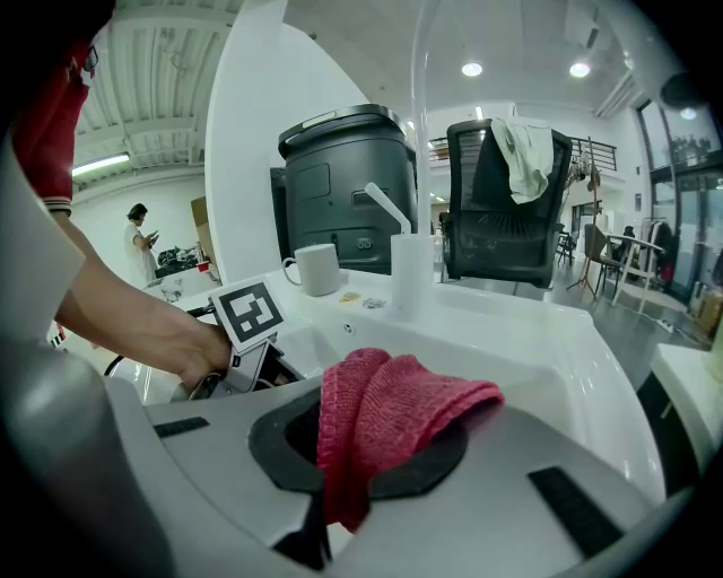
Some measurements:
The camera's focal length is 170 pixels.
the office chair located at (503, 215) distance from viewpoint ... 53.9 cm
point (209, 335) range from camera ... 12.8 cm
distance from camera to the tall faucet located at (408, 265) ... 20.2 cm
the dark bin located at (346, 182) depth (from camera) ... 54.9 cm
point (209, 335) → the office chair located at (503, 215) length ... 88.2 cm
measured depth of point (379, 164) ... 51.1 cm
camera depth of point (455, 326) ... 20.3 cm
